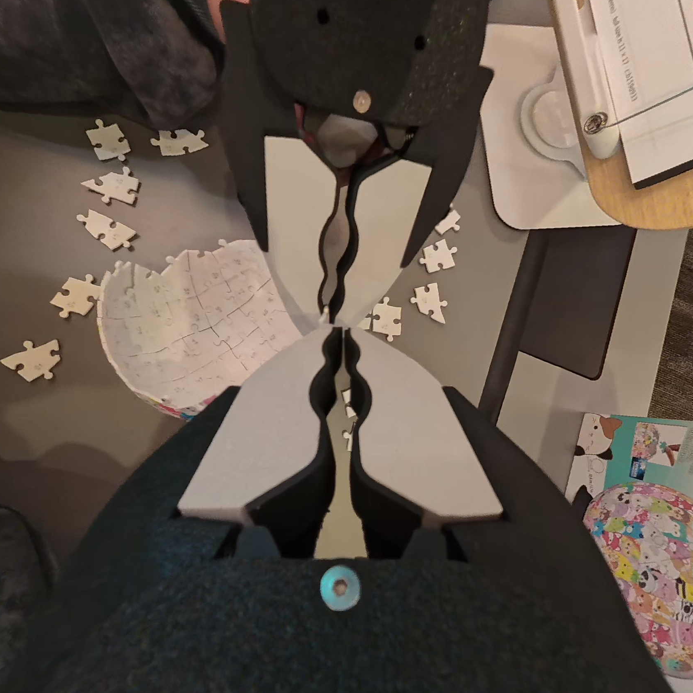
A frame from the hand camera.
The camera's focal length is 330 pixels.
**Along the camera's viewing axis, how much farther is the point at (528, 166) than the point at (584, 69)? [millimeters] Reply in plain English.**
My estimate is 142 millimeters.

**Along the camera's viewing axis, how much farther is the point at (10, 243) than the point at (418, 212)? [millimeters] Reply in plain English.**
My estimate is 134 millimeters.

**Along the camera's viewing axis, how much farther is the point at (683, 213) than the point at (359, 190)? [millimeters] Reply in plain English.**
My estimate is 71 millimeters.

